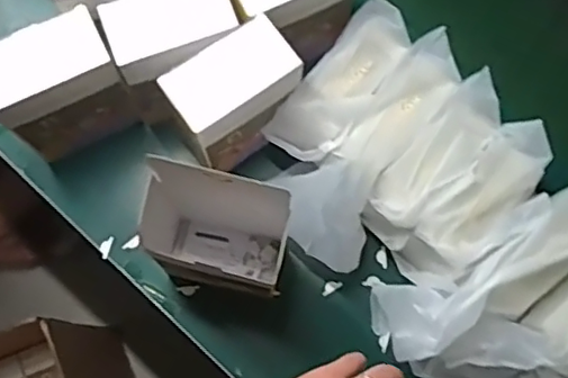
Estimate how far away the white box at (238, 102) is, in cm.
66.7
